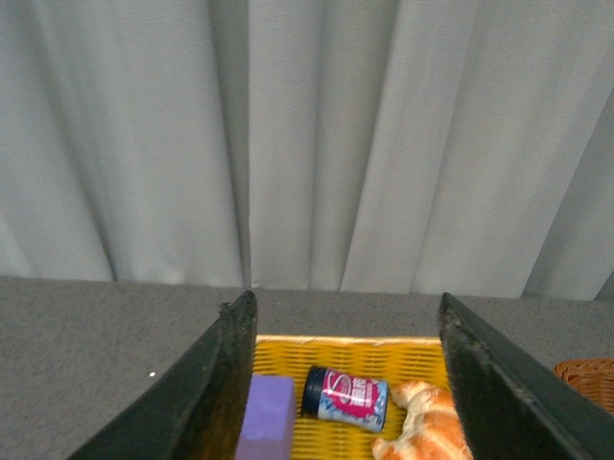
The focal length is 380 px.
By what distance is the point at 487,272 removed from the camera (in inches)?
20.79

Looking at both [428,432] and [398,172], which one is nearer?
[428,432]

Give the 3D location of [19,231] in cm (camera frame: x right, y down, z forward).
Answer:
(-36.5, -0.5, 48.2)

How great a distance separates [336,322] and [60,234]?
0.369m

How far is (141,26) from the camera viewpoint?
34.1 cm

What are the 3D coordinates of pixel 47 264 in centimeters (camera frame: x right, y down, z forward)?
(-35.2, 4.0, 51.4)

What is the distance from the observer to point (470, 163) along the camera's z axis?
1.419 ft

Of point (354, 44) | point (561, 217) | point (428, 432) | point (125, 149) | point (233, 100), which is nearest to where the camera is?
point (428, 432)

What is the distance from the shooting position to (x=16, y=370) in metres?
0.414

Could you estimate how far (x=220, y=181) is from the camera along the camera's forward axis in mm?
436

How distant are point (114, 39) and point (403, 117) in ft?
0.941

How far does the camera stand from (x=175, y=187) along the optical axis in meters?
0.443

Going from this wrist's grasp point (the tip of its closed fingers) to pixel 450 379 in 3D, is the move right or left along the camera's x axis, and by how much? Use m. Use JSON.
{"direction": "right", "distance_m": 0.024}

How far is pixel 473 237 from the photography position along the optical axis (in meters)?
0.492

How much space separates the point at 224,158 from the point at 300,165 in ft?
0.279

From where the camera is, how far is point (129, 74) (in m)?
0.376

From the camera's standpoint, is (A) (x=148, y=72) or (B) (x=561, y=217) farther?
(B) (x=561, y=217)

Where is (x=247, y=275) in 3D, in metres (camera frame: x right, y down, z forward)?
(-0.082, 0.056, 0.536)

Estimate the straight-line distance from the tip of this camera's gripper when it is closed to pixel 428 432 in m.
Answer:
0.289

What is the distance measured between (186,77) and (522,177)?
1.250 ft

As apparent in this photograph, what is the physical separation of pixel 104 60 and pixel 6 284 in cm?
34.8

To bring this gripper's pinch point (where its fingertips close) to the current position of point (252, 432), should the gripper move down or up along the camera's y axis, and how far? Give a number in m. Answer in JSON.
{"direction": "down", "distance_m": 0.139}

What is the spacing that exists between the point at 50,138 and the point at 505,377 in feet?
1.585

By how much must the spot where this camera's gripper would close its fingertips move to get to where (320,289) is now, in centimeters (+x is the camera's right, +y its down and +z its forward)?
(1.0, 5.9, 44.5)

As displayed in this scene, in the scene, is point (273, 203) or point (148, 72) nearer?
point (148, 72)

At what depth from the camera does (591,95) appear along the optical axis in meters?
0.387

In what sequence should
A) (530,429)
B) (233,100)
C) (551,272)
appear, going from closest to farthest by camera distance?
(530,429) < (233,100) < (551,272)
